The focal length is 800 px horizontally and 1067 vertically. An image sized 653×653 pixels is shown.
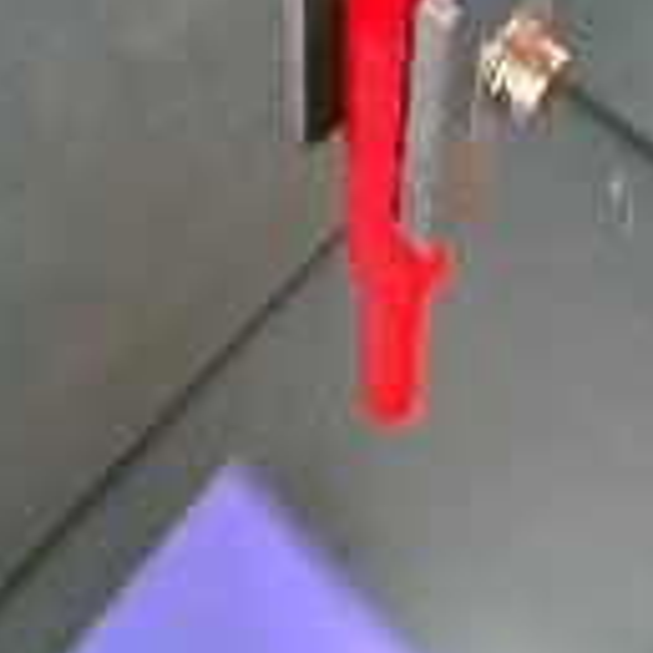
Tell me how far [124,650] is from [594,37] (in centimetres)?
45.8

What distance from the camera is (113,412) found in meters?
0.446

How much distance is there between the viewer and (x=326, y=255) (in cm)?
52.6

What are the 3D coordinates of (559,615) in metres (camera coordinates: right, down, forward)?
(0.122, 0.113, 0.414)

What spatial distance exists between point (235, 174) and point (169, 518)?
15.8cm

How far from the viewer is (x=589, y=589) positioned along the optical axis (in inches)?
16.56

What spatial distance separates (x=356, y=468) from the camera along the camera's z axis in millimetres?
455

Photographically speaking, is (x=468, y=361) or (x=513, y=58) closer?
(x=513, y=58)

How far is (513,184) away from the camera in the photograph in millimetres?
556

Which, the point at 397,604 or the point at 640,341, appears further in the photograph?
the point at 640,341

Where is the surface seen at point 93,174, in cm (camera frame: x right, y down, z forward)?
(-12.8, -6.3, 43.7)

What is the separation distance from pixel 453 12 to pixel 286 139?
1.319 feet

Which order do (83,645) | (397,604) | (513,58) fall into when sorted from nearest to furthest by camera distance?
(513,58), (83,645), (397,604)

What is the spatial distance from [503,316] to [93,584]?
27.1cm

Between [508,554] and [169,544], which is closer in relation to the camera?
[169,544]

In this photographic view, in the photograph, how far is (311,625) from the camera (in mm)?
357

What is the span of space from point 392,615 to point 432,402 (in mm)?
103

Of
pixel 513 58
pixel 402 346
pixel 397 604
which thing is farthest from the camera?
pixel 397 604

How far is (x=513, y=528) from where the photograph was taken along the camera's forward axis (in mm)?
436

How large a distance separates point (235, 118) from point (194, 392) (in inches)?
4.98

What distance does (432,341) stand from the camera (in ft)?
1.621

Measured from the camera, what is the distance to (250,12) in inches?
19.16

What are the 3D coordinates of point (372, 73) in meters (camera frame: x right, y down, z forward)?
(0.008, -0.032, 0.132)
